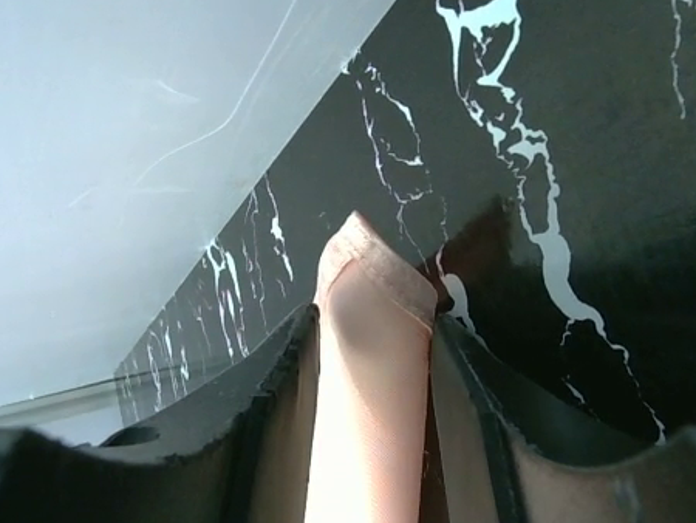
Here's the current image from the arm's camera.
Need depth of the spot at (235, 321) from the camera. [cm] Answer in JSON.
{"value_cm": 30.1}

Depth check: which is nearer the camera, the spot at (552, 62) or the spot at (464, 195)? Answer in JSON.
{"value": "spot at (552, 62)"}

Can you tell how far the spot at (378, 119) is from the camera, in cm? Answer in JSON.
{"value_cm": 16.6}

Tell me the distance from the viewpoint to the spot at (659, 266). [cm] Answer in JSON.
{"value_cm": 9.8}

